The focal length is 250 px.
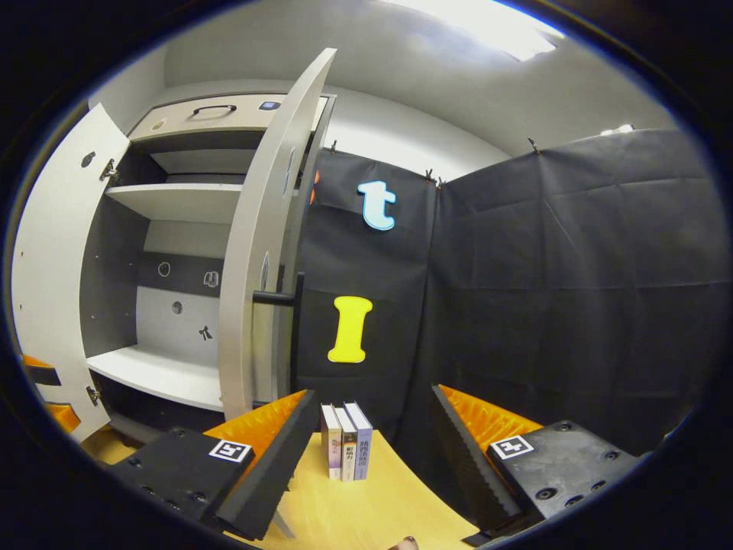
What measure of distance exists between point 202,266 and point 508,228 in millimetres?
1059

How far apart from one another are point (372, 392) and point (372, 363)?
0.597ft

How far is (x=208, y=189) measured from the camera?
1.178 ft

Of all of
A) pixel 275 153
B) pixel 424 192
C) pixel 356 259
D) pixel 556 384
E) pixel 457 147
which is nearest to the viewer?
pixel 275 153

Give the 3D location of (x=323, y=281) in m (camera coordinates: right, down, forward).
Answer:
(-0.188, 0.032, 1.050)

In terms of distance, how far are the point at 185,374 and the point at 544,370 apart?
3.334ft

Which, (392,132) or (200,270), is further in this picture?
(392,132)

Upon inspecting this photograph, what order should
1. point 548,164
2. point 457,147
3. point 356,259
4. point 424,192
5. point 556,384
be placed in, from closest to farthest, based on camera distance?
point 556,384
point 548,164
point 356,259
point 424,192
point 457,147

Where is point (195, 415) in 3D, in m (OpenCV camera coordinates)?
(-0.525, 0.477, 0.480)

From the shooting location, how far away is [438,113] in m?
1.65

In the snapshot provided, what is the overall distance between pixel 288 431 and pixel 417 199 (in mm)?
1325

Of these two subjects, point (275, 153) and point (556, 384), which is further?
point (556, 384)

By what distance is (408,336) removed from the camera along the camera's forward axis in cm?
116.6

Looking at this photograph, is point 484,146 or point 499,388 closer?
point 499,388

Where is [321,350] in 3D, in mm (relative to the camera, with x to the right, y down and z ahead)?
(-203, 378, 1023)

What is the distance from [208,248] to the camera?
21.78 inches

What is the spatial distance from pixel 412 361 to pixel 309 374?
0.52 m

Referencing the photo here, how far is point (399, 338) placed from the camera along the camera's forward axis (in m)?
1.15

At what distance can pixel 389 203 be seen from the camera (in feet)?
3.92

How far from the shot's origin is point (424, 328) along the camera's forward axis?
115.8 cm

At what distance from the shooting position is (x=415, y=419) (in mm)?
1043

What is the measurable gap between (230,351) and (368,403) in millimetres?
1175

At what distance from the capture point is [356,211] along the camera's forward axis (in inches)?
44.55
